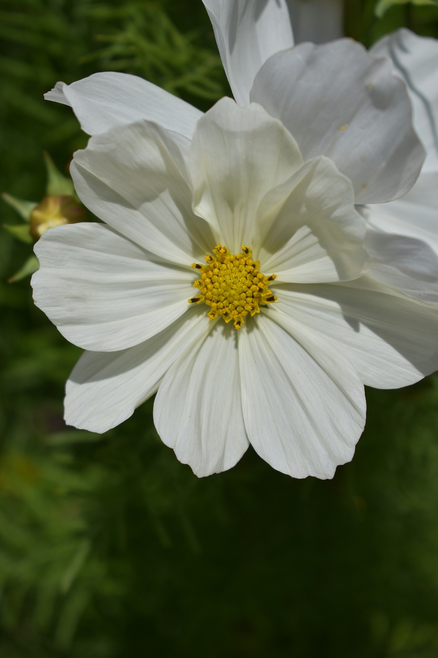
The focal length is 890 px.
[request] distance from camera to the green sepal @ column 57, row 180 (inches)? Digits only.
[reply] 7.5
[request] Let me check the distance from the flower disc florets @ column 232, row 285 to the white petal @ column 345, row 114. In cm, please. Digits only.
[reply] 4.2
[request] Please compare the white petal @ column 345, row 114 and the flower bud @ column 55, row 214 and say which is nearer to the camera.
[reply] white petal
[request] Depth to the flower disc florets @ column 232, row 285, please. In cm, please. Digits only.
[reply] 17.5
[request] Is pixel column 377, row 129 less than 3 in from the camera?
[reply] no
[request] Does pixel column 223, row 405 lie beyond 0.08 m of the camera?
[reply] yes
